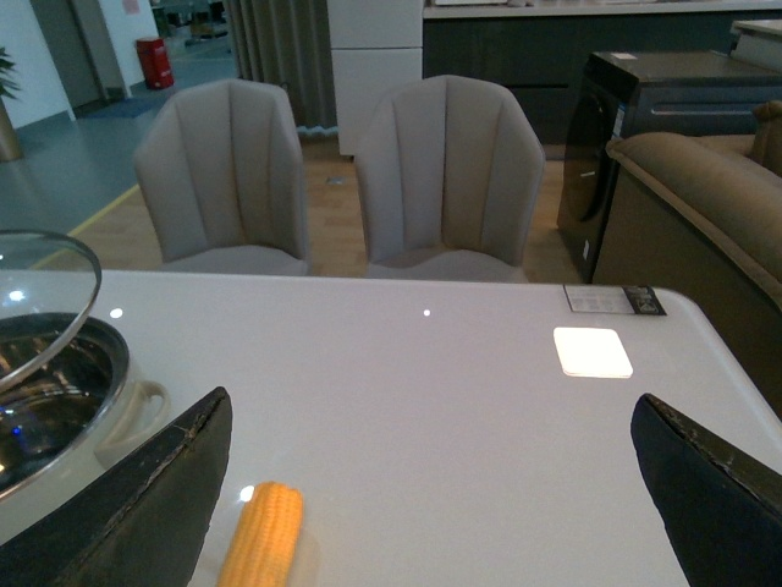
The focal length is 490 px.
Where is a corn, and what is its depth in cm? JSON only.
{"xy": [259, 557], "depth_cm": 36.0}
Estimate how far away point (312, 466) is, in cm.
49.6
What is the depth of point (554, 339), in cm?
67.8
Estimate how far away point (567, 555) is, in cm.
41.9
